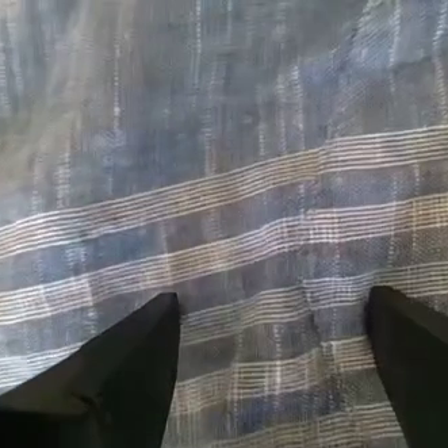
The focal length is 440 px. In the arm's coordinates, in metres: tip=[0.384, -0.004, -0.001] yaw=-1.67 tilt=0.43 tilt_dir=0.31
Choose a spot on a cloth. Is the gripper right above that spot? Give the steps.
Cloth: pixel (257, 156)
Going straight down, the gripper lands at: (276, 320)
Error right in the image ≈ -0.005 m
Error up in the image ≈ 0.041 m
Image right, in the arm's axes = (cos(yaw), sin(yaw)) = (cos(-1.67), sin(-1.67)) = (-0.099, -0.995)
Image up, in the arm's axes = (-sin(yaw), cos(yaw)) = (0.995, -0.099)
Move = error right × image right + error up × image up = -0.005 × (-0.099, -0.995) + 0.041 × (0.995, -0.099) = (0.041, 0.001) m
Goal = tip + move = (0.384, -0.004) + (0.041, 0.001) = (0.425, -0.003) m
Distance to move = √(0.041² + 0.001²) = 0.041 m
Lined up (within 0.02 m)? 0.041 ≥ 0.02, so no
